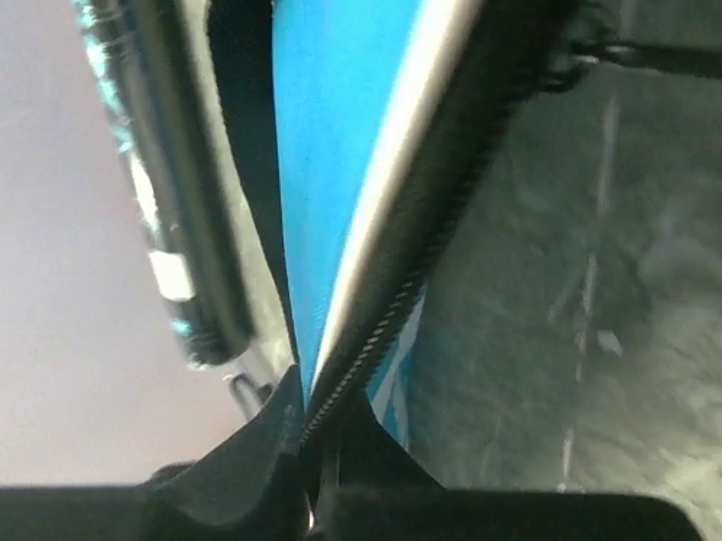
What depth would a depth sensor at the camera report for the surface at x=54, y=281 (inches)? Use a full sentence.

The surface at x=54, y=281 lies at roughly 25.4 inches from the camera.

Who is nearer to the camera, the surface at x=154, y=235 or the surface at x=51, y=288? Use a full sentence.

Of the surface at x=51, y=288 and the surface at x=154, y=235, the one nearer the lens is the surface at x=154, y=235.

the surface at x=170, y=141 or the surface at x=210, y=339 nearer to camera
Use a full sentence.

Of the surface at x=210, y=339 and the surface at x=170, y=141, the one nearer the lens is the surface at x=170, y=141.

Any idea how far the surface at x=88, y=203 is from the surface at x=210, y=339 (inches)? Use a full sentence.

Between the surface at x=88, y=203 and the surface at x=210, y=339, the distance is 8.0 inches.

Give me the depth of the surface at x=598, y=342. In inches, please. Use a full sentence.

From the look of it, the surface at x=598, y=342 is 6.6 inches from the camera.

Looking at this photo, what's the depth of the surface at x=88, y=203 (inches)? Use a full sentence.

Relative to the camera, the surface at x=88, y=203 sits at a depth of 24.8 inches.

